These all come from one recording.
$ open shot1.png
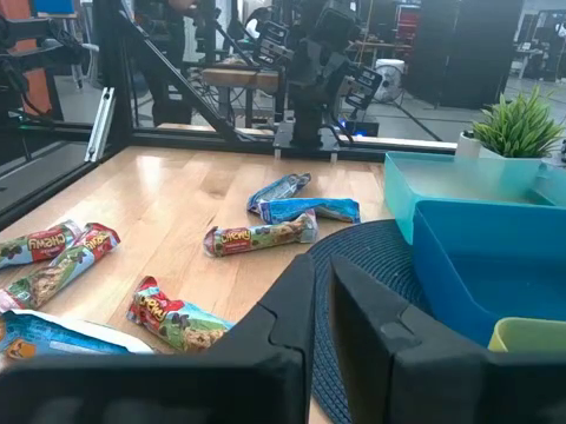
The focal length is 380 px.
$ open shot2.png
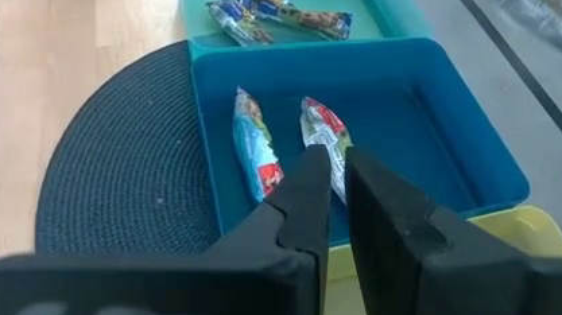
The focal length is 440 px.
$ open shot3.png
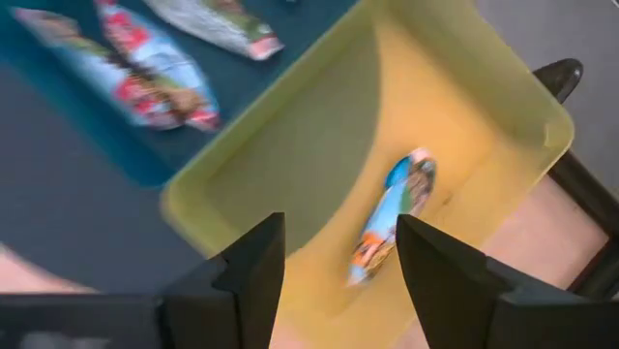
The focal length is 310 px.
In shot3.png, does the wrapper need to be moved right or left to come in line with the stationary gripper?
left
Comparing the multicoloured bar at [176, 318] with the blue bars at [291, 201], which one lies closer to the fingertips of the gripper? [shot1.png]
multicoloured bar
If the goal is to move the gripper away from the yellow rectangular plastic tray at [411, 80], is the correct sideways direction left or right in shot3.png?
left
